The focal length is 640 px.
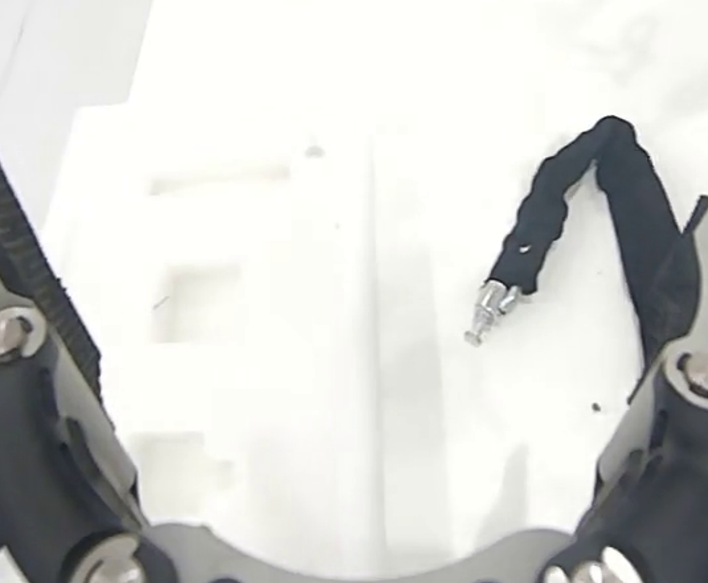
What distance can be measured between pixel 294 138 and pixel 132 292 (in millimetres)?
134

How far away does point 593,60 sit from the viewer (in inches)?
16.56

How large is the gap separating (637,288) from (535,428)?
9.5 cm

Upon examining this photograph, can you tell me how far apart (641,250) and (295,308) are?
19.5 cm

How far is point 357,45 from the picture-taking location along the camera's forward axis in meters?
0.460

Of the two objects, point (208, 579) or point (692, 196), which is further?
point (692, 196)

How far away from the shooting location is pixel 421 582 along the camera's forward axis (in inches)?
2.60

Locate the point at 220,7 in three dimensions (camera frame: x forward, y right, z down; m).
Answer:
(0.497, -0.113, -0.235)

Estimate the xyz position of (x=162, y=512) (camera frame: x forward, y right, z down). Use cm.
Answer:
(32.5, -9.2, 10.4)

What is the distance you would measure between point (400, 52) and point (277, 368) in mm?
252

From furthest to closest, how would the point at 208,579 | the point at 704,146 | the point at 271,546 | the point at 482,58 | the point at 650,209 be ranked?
the point at 482,58, the point at 704,146, the point at 650,209, the point at 271,546, the point at 208,579

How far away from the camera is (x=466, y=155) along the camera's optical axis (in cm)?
40.8

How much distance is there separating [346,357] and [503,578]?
26.8cm

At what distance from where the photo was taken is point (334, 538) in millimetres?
304

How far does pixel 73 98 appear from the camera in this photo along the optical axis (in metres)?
1.292

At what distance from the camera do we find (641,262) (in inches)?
13.89

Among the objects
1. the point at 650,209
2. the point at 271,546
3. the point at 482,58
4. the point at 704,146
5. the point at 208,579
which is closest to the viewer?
the point at 208,579

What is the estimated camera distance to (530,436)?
342mm

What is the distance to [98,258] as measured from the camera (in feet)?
1.245

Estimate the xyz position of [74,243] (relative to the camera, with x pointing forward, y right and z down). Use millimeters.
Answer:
(382, -168, -28)

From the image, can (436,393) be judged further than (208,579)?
Yes

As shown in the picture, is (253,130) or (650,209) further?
(253,130)

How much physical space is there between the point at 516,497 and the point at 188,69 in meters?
0.372
